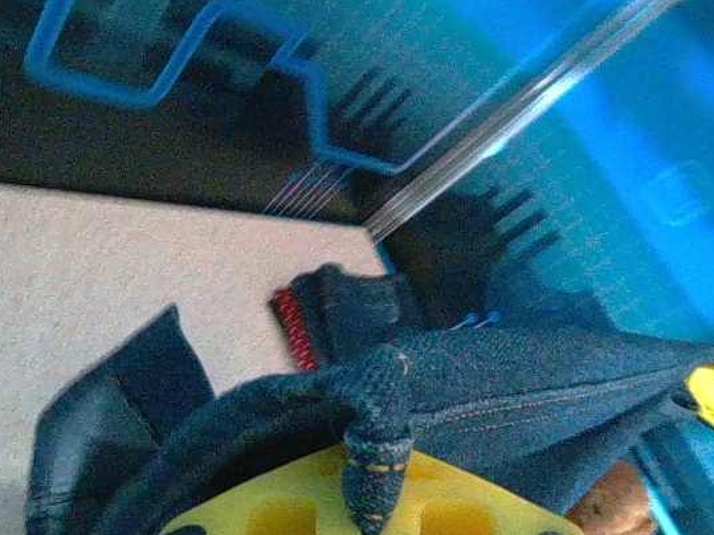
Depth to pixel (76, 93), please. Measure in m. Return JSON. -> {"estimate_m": 0.498}
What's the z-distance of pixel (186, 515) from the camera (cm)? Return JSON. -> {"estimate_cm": 6.6}
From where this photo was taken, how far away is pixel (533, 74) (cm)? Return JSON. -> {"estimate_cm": 82.3}
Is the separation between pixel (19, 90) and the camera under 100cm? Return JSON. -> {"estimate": true}
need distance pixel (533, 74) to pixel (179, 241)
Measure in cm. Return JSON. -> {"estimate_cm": 59.9}
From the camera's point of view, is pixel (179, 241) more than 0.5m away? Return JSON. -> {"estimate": true}
